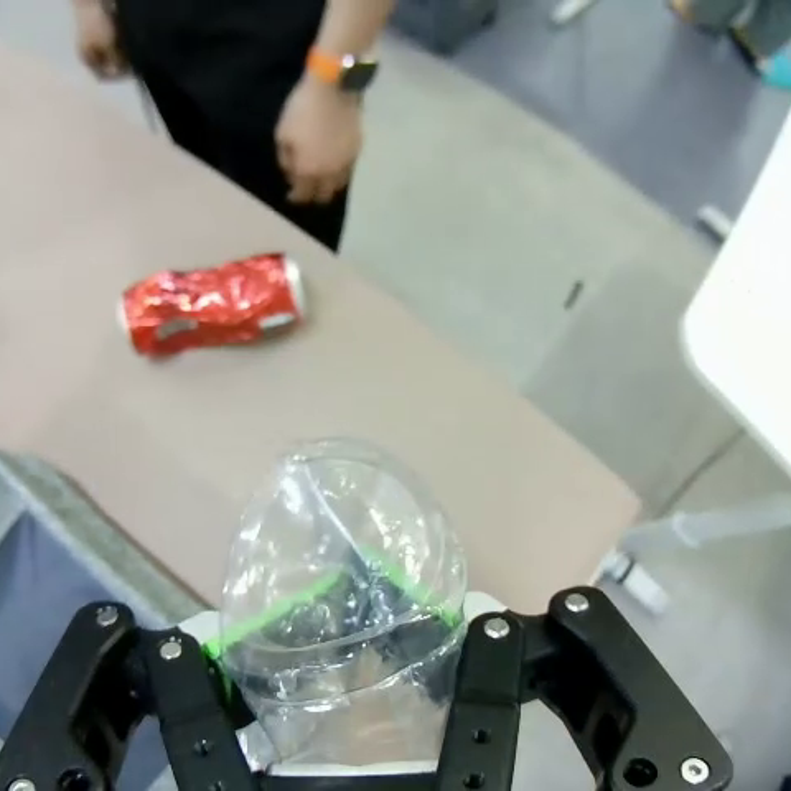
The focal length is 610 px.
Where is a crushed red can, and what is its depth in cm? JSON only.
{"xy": [244, 300], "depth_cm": 40.5}
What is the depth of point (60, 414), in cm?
43.6
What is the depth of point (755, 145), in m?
1.561
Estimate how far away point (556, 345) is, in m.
1.373
